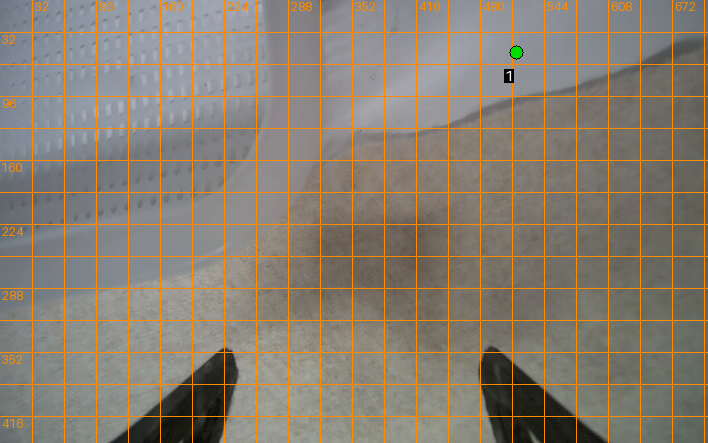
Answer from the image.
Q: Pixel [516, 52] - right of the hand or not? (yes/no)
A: Yes.
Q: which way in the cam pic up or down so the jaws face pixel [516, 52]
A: up
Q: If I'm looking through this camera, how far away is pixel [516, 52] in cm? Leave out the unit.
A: 16.0
